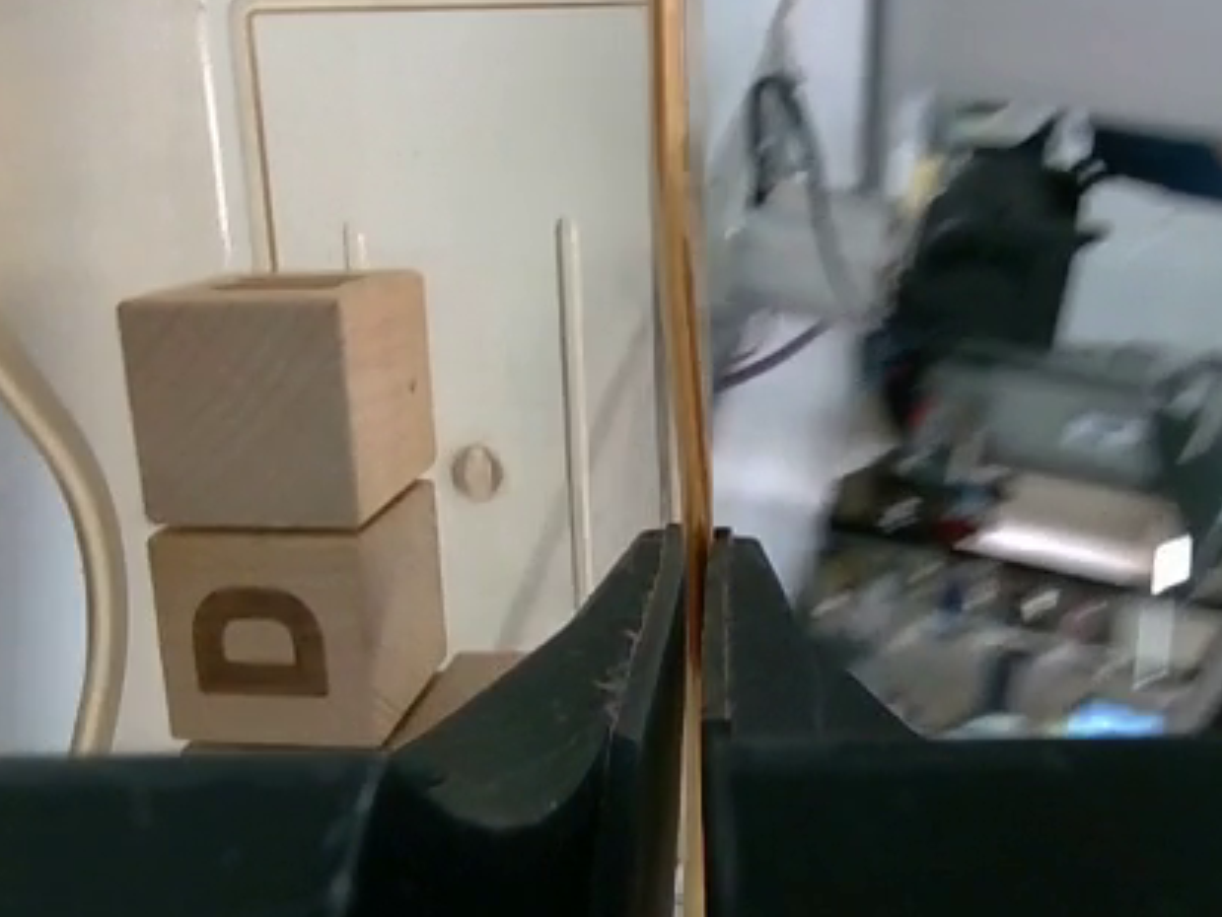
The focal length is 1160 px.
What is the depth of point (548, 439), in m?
0.175
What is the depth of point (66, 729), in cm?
19.7
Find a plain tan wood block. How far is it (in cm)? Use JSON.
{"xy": [279, 394], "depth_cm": 14.6}
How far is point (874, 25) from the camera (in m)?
0.851
